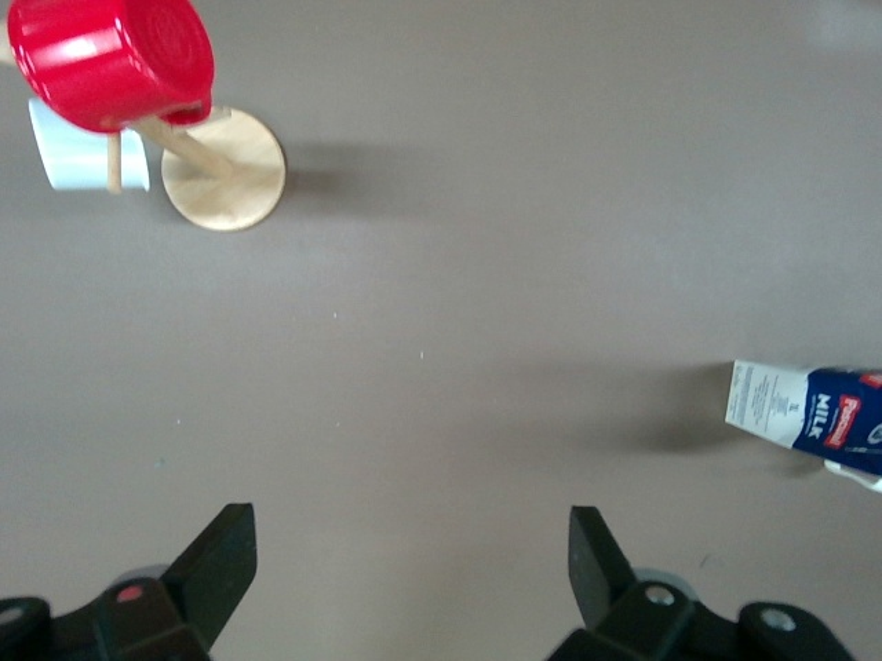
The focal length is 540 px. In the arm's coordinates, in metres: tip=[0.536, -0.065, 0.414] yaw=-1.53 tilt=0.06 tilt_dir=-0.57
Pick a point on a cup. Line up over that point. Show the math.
Cup: at (108, 62)
Where the gripper would land: (424, 377)
Gap right in the image: about -0.150 m
Gap up in the image: about 0.197 m
Image right, in the arm's axes = (cos(yaw), sin(yaw)) = (cos(-1.53), sin(-1.53)) = (0.041, -0.999)
Image up, in the arm's axes = (-sin(yaw), cos(yaw)) = (0.999, 0.041)
Move = gap right * image right + gap up * image up = -0.150 * (0.041, -0.999) + 0.197 * (0.999, 0.041) = (0.191, 0.158) m
Goal = tip + move = (0.536, -0.065) + (0.191, 0.158) = (0.727, 0.093) m
Distance to move = sqrt(0.191^2 + 0.158^2) = 0.248 m
Already lined up (within 0.02 m)? 0.248 >= 0.02, so no
